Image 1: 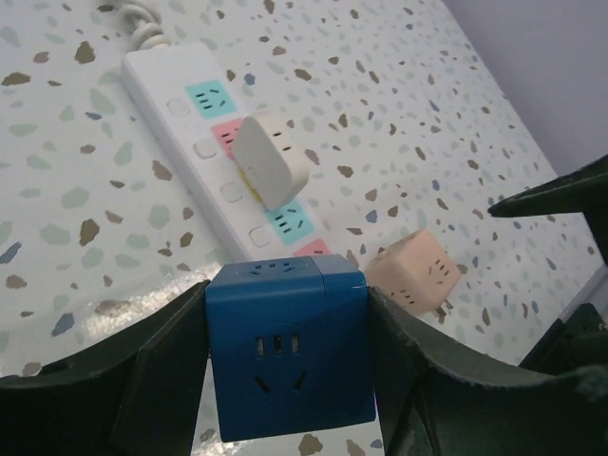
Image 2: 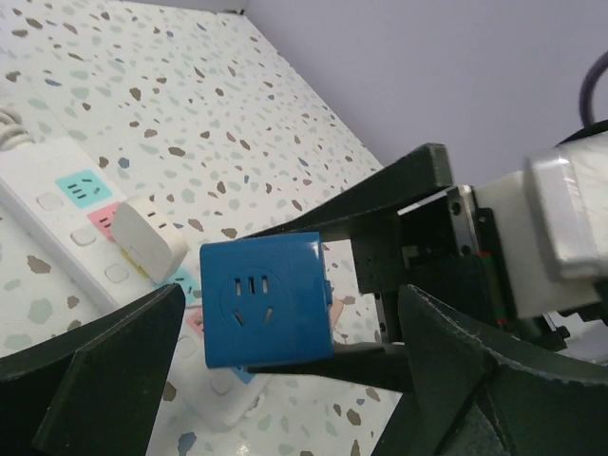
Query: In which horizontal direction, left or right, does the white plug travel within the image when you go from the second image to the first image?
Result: Right
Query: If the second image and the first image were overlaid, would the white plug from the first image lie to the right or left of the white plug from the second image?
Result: Right
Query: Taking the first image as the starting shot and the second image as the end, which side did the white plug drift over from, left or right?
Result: Right
